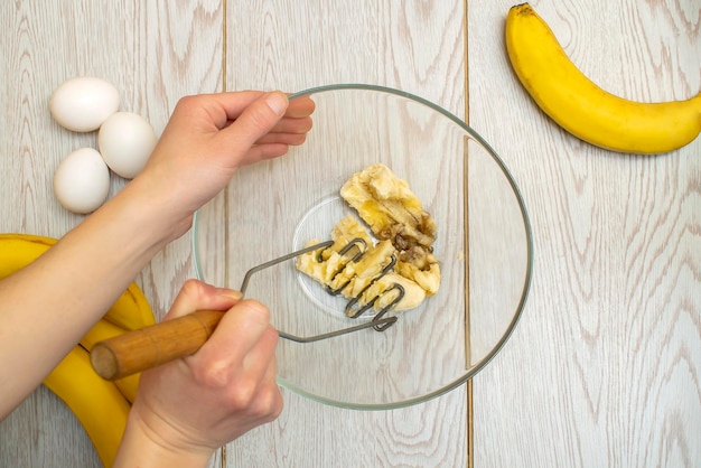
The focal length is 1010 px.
depth from camera for pixel (305, 317)
77.7 cm
Checking: how far is the white egg at pixel (84, 103) from my camera right now?
78.7 cm
Distance, the clear glass bowl at pixel (314, 212) to the white egg at pixel (84, 103)?
19.7 cm
